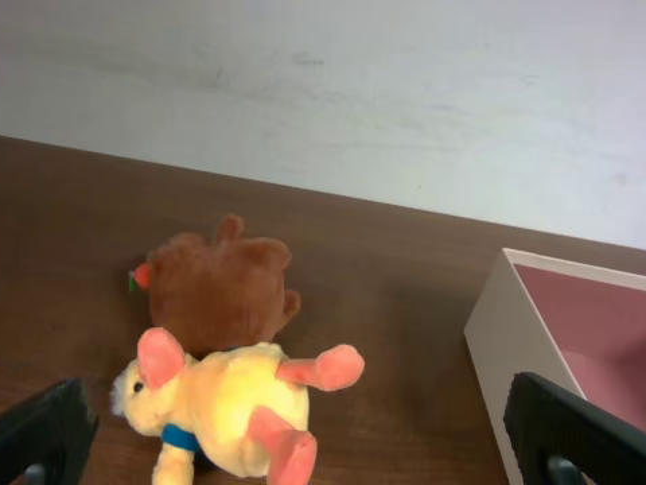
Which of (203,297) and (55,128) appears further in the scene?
(55,128)

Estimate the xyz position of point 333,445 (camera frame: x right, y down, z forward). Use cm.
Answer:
(0.6, 13.1, 28.1)

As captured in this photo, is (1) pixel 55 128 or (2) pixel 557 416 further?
(1) pixel 55 128

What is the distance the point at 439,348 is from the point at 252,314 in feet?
0.590

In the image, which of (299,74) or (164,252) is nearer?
(164,252)

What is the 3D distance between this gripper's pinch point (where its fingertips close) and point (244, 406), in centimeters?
13.5

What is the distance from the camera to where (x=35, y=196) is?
1.558 feet

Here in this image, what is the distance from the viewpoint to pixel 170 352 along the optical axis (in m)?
0.241

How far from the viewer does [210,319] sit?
0.286 m

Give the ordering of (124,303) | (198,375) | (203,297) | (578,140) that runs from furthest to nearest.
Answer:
(578,140)
(124,303)
(203,297)
(198,375)

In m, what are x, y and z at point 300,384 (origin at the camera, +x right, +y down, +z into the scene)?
(-0.012, 0.077, 0.236)

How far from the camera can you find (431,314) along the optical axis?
0.425 m

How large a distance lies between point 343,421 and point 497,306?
16.2 cm

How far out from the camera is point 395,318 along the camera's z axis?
1.339 feet

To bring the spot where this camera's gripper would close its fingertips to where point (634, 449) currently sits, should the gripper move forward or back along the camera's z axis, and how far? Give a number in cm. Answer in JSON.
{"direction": "back", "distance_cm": 3.0}

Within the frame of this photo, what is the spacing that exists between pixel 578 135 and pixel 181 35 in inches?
20.75

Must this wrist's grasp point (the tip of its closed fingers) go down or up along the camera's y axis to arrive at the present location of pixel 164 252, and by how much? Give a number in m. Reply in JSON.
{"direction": "up", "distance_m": 0.026}

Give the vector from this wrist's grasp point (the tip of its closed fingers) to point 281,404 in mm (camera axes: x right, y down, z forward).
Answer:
(-16, 49, 128)

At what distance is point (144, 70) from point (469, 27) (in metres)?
0.406

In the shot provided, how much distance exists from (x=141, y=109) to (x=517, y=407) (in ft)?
1.974

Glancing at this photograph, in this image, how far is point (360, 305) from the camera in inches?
16.39

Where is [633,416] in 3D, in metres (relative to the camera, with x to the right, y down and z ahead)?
(0.248, 0.140, 0.357)

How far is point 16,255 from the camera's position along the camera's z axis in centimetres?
38.2

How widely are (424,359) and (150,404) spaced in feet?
0.731

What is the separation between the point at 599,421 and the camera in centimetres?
7.2

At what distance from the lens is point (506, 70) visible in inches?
21.56

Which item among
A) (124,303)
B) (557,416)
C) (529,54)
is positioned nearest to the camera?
(557,416)
